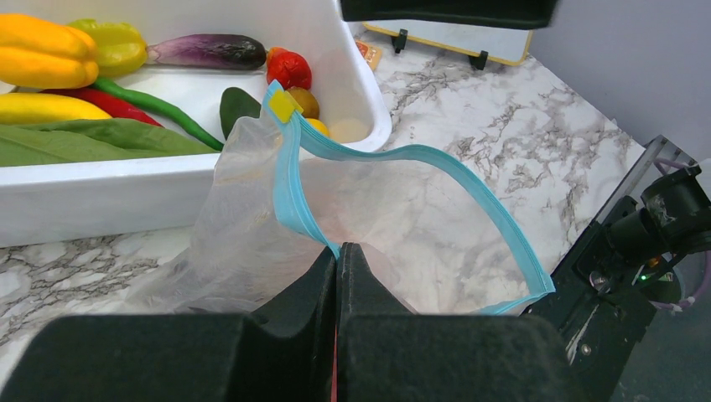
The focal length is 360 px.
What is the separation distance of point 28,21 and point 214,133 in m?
0.192

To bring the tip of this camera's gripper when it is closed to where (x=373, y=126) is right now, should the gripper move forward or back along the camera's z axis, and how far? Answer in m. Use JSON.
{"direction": "forward", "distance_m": 0.168}

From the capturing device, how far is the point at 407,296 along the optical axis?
40.0 cm

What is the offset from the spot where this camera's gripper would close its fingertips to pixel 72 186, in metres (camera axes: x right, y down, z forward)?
(-0.178, -0.031, 0.083)

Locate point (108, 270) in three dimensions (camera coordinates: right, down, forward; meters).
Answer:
(-0.237, 0.061, 0.341)

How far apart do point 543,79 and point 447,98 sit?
23.8 cm

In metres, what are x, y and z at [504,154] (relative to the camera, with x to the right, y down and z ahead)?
(0.223, -0.079, 0.555)

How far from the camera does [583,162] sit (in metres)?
0.594

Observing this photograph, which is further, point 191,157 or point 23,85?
point 23,85

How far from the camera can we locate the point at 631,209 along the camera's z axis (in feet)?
1.815

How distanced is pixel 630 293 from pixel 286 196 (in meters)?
0.532

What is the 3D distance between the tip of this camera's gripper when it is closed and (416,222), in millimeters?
310

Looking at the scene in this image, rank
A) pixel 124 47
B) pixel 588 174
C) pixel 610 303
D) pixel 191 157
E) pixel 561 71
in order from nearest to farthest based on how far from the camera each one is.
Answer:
pixel 191 157
pixel 124 47
pixel 610 303
pixel 588 174
pixel 561 71

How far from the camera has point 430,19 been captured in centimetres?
14.8

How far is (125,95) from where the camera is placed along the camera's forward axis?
41.4 centimetres

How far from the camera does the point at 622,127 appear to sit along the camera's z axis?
712mm

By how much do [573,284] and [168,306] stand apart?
0.472 m

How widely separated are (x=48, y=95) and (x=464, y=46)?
57.8 centimetres

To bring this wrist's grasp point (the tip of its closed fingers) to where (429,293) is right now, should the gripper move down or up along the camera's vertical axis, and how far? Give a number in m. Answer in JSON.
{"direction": "down", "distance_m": 0.081}

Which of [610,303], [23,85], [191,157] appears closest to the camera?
[191,157]

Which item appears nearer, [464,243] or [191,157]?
[191,157]

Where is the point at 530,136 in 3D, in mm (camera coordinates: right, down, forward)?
(282, -115, 593)

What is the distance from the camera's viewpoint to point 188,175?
0.255 m

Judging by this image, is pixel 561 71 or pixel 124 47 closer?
pixel 124 47

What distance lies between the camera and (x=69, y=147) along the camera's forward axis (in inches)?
12.66

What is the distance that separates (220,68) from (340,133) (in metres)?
0.216

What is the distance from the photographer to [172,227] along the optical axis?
366 millimetres
